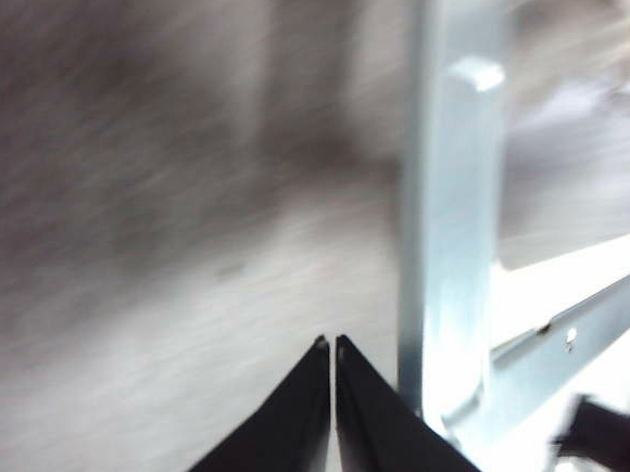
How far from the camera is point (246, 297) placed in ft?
0.491

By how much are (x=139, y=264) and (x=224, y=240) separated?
0.024 m

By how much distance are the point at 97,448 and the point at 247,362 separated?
4.6 centimetres

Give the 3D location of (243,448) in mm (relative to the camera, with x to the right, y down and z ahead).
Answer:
(-11, 32, 75)

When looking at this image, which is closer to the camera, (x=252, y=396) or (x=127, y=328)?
(x=127, y=328)

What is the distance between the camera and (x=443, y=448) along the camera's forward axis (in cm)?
7.3

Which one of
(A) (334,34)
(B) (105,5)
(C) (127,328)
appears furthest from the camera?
(A) (334,34)

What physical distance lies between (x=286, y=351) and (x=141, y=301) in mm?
58

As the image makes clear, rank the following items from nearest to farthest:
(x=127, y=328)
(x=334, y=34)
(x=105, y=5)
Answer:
(x=105, y=5)
(x=127, y=328)
(x=334, y=34)

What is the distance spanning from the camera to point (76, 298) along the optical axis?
0.379 ft

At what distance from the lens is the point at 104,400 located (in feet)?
0.417

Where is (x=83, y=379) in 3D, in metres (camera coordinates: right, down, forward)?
(-0.056, 0.034, 0.122)

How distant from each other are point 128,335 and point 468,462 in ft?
0.294

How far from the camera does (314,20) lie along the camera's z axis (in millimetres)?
140

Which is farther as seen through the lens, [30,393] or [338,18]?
[338,18]

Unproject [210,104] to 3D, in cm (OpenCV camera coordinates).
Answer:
(-2.6, -3.3, 12.6)

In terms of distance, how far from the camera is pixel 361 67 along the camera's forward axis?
0.158m

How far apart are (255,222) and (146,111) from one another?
45 mm

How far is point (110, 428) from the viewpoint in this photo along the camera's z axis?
13.0 centimetres

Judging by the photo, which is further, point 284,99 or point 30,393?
point 284,99

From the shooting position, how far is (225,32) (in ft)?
0.403

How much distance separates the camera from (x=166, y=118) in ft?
0.391
